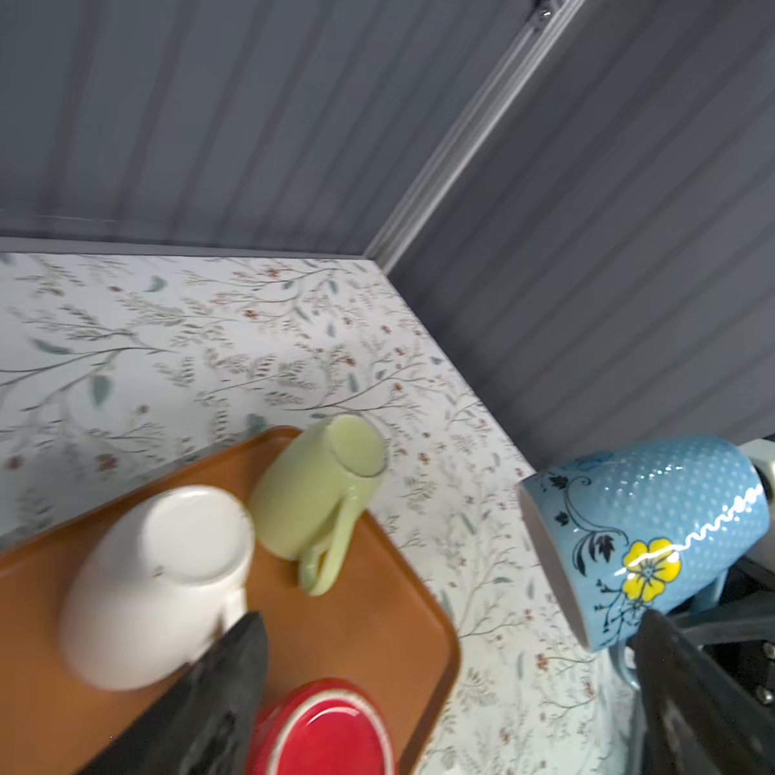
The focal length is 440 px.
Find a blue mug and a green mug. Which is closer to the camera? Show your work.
Blue mug: at (645, 518), depth ≈ 18.6 cm
Green mug: at (309, 498), depth ≈ 31.6 cm
Compare the depths: 18.6 < 31.6
Closer to the camera: blue mug
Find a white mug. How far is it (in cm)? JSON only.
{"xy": [154, 593], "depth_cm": 20.2}
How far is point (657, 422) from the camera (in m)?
0.640
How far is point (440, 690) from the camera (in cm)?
37.0
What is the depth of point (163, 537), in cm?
20.9
